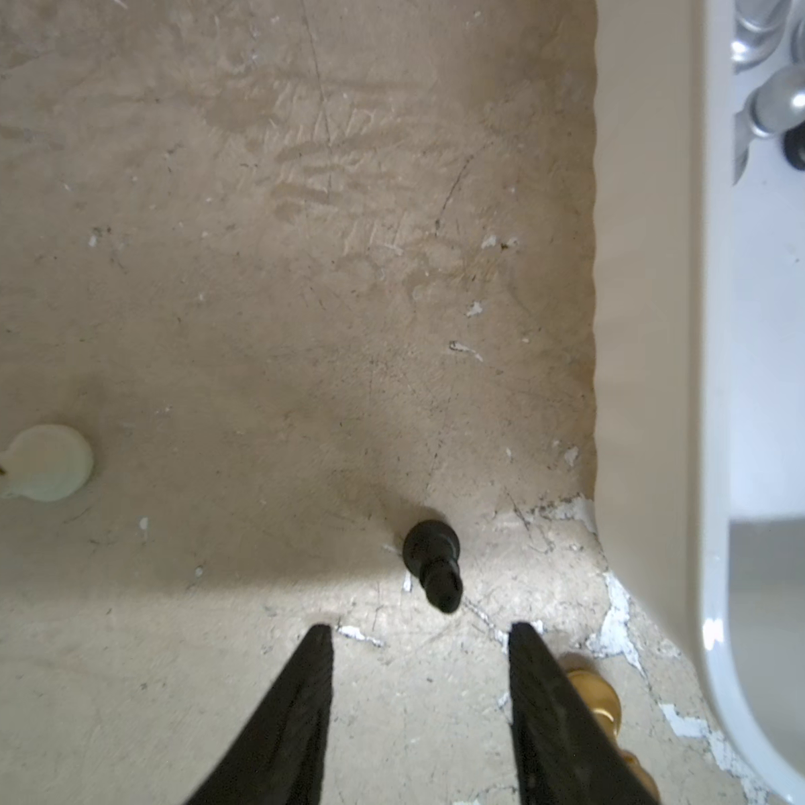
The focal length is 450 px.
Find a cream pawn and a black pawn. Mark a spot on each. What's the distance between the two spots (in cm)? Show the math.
Cream pawn: at (24, 464), depth: about 11.0 cm
Black pawn: at (431, 565), depth: about 12.3 cm
Offset across the image: about 10.3 cm
Depth offset = 12.3 - 11.0 = 1.3 cm
Distance = sqrt(offset across the image^2 + depth offset^2) = sqrt(10.3^2 + 1.3^2) = 10.4 cm
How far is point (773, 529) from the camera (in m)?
0.15
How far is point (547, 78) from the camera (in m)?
0.14
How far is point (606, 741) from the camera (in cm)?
6.4
